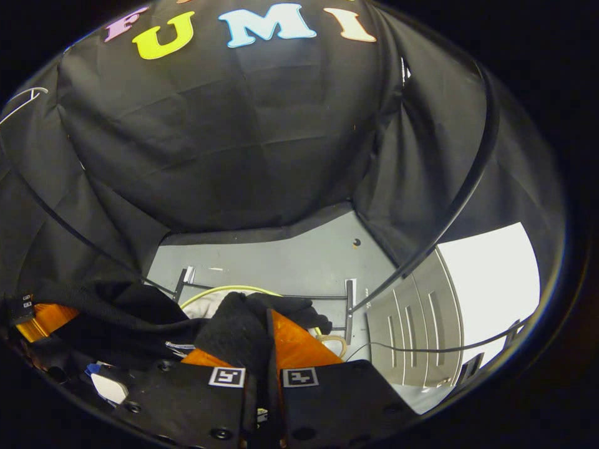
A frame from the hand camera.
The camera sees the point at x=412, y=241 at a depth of 0.871 meters.
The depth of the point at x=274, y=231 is 1.125 meters.
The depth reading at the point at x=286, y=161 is 0.840 meters.
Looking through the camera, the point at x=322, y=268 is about 0.957 meters away.
